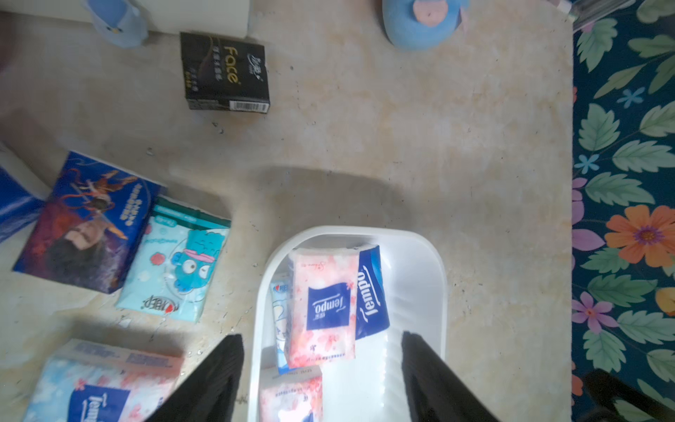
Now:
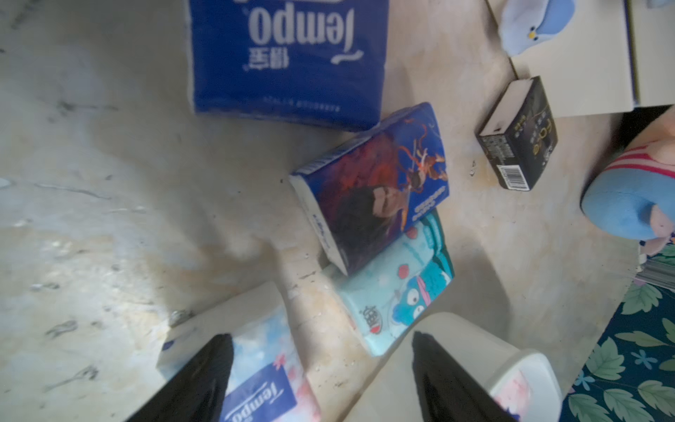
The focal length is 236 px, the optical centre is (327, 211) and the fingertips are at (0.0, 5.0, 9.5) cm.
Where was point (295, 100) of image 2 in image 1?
out of view
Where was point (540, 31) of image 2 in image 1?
[114, 25]
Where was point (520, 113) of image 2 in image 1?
[184, 72]
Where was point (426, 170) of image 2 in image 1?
[104, 190]
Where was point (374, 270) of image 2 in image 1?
[132, 275]
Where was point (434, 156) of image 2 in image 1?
[102, 177]
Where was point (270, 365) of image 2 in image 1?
[74, 391]
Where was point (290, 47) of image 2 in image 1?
out of view
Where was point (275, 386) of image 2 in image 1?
[96, 397]
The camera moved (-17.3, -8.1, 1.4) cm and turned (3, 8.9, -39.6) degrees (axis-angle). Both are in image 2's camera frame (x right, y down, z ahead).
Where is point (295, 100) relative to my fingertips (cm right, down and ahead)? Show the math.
In image 1: out of view, so can't triangulate
Depth by eye ≈ 8.5 cm
Right of the camera ≈ -1.1 cm
Down from the camera ≈ -3.7 cm
From the fingertips = (right, down, depth) - fingertips = (-1.1, -3.7, 8.5) - (0.0, 5.0, 9.5) = (-1.1, -8.7, -1.0) cm
Would the fingertips close on that exact spot? no
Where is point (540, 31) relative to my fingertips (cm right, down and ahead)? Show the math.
In image 1: (114, 25)
Lens distortion: small
Without the rotation = (114, 25) rotated by (-3, -8.9, 39.6) degrees = (241, -83)
Parallax in x = 241 - 540 = -299 px
Pixels from centre = 241 - 327 = -86 px
Depth = (focal length · move right - pixels from centre · move ahead) / parallax = (236 · (-17.3) - (-86) · 1.4) / (-299) = (-4082.8 - (-120.4)) / (-299) = -3962.4 / (-299) = 13.3 cm
Right of the camera ≈ 12.1 cm
Down from the camera ≈ -9.6 cm
From the fingertips = (right, down, depth) - fingertips = (12.1, -9.6, 13.3) - (0.0, 5.0, 9.5) = (12.1, -14.6, 3.8) cm
Would the fingertips close on that exact spot? no
